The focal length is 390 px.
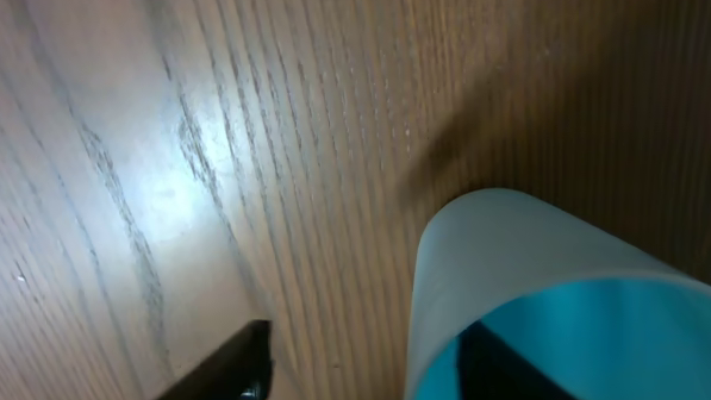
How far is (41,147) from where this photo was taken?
0.524ft

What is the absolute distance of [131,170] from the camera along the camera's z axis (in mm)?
161

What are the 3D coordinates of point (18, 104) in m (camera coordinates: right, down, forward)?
(-0.136, -0.039, 0.155)

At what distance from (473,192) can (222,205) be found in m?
0.103

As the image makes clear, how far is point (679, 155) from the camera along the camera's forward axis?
14.5 cm

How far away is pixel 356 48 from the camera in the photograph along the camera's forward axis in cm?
14.0

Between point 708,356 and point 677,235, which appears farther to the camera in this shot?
point 677,235

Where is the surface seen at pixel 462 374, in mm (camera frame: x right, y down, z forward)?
(19, 31, 68)

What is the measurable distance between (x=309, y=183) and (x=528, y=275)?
0.329 feet

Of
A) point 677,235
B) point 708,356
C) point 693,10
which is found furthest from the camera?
point 677,235

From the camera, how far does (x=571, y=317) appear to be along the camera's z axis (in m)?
0.148

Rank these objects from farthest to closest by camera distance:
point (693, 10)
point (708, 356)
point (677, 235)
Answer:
point (677, 235) → point (693, 10) → point (708, 356)

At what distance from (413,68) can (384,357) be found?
0.430 ft

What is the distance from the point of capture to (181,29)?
0.141m

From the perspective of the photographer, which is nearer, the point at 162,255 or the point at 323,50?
the point at 323,50

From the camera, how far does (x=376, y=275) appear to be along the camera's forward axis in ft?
0.557

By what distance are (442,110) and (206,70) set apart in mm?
90

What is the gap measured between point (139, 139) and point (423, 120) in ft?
0.373

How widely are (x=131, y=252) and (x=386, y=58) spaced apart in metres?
0.139

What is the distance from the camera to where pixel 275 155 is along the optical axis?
0.508 ft

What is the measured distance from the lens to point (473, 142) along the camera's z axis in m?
0.148

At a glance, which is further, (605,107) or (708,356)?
(605,107)

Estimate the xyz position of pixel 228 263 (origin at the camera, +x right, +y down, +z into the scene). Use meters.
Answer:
(-0.057, 0.028, 0.172)
